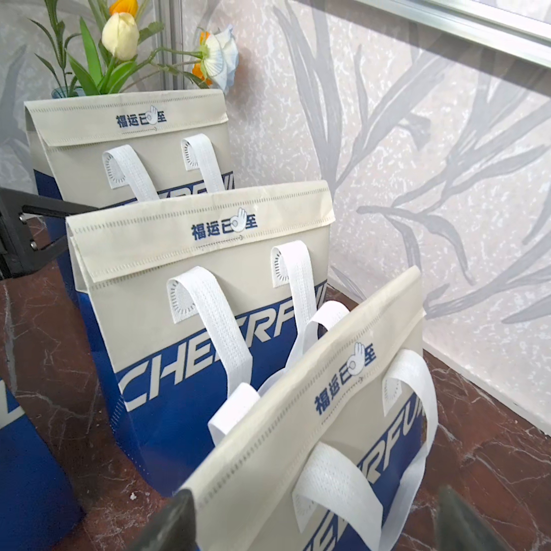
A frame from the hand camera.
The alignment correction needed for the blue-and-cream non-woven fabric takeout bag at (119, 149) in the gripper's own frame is 192 mm left and 67 mm up.
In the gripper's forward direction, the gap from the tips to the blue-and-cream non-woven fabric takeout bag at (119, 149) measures 299 mm.
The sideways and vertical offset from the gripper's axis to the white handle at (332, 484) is 9 mm right and 58 mm down.
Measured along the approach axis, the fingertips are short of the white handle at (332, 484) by 50 mm.
